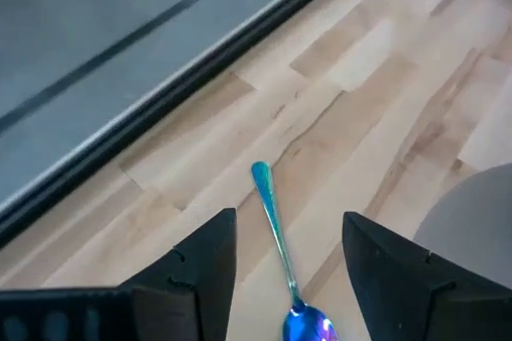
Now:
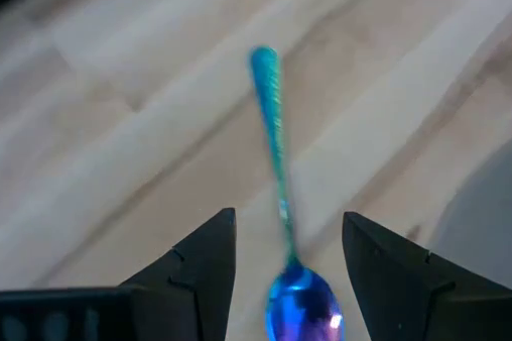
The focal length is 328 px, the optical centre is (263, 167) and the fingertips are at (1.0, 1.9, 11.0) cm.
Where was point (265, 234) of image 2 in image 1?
[273, 284]
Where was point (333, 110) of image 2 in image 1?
[309, 194]
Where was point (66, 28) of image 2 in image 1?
[140, 168]
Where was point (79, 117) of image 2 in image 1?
[146, 218]
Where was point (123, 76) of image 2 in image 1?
[173, 190]
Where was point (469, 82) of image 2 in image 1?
[402, 160]
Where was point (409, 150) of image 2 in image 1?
[370, 212]
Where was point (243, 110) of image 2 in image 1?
[249, 202]
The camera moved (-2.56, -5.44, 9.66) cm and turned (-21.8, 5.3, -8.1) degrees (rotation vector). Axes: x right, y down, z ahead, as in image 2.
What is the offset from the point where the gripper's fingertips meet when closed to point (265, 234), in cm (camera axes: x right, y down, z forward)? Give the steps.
In image 1: (273, 284)
Lens distortion: small
Corrected for the turn = (273, 284) rotated by (21.8, -5.3, 8.1) degrees = (236, 153)
Parallax in y = 153 - 234 = -81 px
Pixels from centre = 153 - 167 = -14 px
Depth = (focal length × move down - pixels from centre × move ahead) / parallax = (328 × (-5.44) - (-14) × 9.66) / (-81) = (-1784.32 - (-135.24)) / (-81) = -1649.08 / (-81) = 20.4 cm
Right of the camera = (x - centre x) × depth / focal length = (265 - 263) × 20.4 / 328 = 0.1 cm
Down from the camera = (y - centre y) × depth / focal length = (234 - 167) × 20.4 / 328 = 4.2 cm
From the fingertips = (right, down, depth) - fingertips = (0.1, 4.2, 20.4) - (1.0, 1.9, 11.0) = (-0.9, 2.3, 9.4) cm
Between the fingers? no
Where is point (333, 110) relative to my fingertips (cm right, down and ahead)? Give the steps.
In image 1: (309, 194)
Lens distortion: small
Corrected for the turn = (309, 194) rotated by (21.8, -5.3, 8.1) degrees = (284, 71)
Parallax in x = 284 - 333 = -49 px
Pixels from centre = 284 - 263 = 21 px
Depth = (focal length × move right - pixels from centre × move ahead) / parallax = (328 × (-2.56) - 21 × 9.66) / (-49) = (-839.68 - 202.86) / (-49) = -1042.54 / (-49) = 21.3 cm
Right of the camera = (x - centre x) × depth / focal length = (333 - 263) × 21.3 / 328 = 4.5 cm
Down from the camera = (y - centre y) × depth / focal length = (110 - 167) × 21.3 / 328 = -3.7 cm
From the fingertips = (right, down, depth) - fingertips = (4.5, -3.7, 21.3) - (1.0, 1.9, 11.0) = (3.5, -5.6, 10.3) cm
Between the fingers? no
